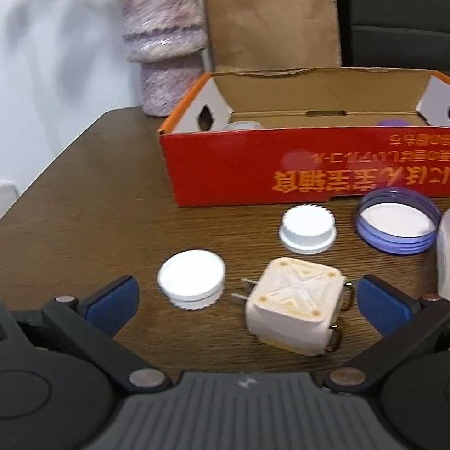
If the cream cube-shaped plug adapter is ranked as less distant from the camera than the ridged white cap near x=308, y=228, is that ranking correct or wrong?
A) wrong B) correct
B)
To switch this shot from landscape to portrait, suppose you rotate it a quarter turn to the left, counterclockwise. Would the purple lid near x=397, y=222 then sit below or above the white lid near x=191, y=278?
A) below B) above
B)
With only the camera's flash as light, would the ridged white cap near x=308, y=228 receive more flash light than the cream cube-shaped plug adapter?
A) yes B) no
B)
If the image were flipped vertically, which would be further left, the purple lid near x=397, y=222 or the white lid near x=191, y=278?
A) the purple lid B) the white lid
B)
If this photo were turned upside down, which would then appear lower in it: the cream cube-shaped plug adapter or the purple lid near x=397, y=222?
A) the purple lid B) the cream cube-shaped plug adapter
A)
